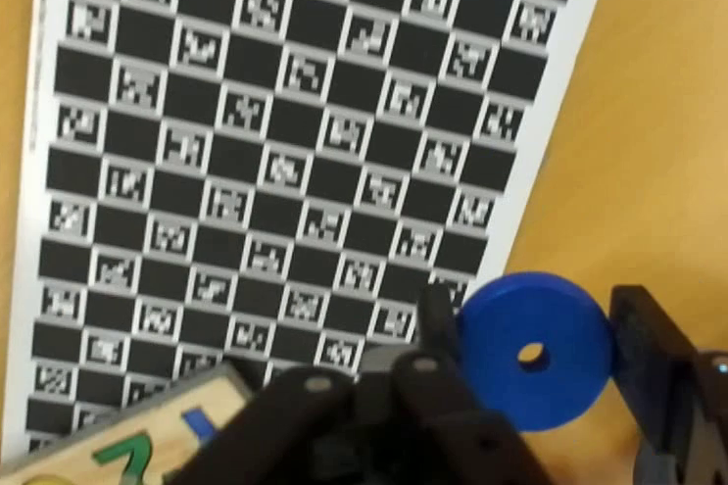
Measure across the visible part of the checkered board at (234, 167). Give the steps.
Actual size ≈ 20.2 cm
Opposite edges: (24, 153), (529, 189)
Size in pixels = √((529 − 24)² + (189 − 153)²) = 506 px
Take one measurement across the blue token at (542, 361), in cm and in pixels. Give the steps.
Actual size ≈ 3.7 cm
Opposite edges: (496, 278), (574, 418)
Size in pixels = √((574 − 496)² + (418 − 278)²) = 160 px
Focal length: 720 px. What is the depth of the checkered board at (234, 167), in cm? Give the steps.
Distance from the camera = focal length × actual size / size in pixels = 720 × 20.2 / 506 = 28.7 cm
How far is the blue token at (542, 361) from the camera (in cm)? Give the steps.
Distance from the camera = focal length × actual size / size in pixels = 720 × 3.7 / 160 = 16.6 cm
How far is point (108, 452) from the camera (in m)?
0.317
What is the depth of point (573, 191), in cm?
32.8
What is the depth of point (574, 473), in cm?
39.5
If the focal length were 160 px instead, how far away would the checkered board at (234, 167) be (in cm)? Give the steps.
Distance from the camera = focal length × actual size / size in pixels = 160 × 20.2 / 506 = 6.4 cm
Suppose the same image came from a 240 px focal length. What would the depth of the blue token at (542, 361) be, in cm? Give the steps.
Distance from the camera = focal length × actual size / size in pixels = 240 × 3.7 / 160 = 5.5 cm
